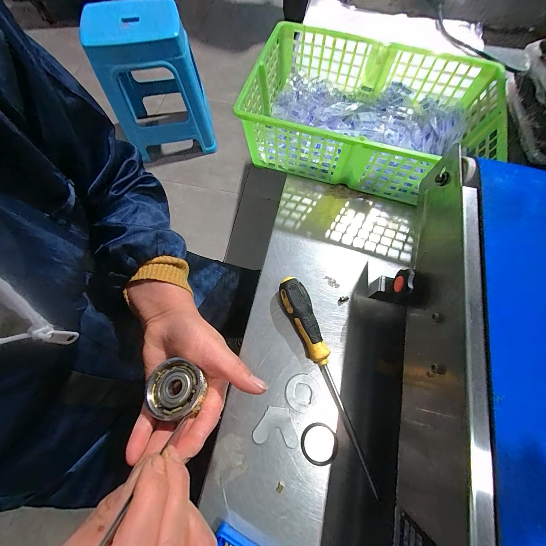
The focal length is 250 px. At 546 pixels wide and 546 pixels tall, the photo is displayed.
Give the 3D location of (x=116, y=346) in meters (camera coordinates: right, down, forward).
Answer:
(-0.186, 0.088, 0.294)

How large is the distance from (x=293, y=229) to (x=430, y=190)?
0.180 m

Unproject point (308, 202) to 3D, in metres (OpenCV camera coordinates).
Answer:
(0.056, -0.112, 0.395)

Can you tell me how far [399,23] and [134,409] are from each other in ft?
2.925

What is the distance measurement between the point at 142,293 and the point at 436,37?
763 millimetres

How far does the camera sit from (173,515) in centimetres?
13.3

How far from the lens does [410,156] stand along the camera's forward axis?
11.95 inches

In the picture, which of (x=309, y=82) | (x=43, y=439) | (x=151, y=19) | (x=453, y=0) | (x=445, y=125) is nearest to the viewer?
(x=43, y=439)

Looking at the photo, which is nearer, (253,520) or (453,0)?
(253,520)

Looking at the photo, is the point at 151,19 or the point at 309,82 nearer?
the point at 309,82

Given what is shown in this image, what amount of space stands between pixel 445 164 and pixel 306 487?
374mm

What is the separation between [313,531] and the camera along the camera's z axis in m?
0.255

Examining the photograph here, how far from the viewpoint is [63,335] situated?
0.587ft

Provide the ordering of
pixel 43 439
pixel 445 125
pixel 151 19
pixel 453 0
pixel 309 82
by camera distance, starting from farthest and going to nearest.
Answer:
pixel 151 19
pixel 453 0
pixel 309 82
pixel 445 125
pixel 43 439

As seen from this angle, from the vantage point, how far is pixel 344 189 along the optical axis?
1.328 feet

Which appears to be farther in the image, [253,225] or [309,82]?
[253,225]

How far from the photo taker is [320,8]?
0.555 metres

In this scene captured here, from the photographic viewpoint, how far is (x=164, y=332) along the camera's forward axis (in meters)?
0.234

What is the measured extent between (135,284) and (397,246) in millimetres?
354

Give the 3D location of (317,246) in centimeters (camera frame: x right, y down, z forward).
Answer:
(6.6, -4.0, 36.4)

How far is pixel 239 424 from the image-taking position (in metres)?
0.286

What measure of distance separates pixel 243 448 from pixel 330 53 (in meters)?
0.592

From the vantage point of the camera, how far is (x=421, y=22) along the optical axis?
52.7 cm
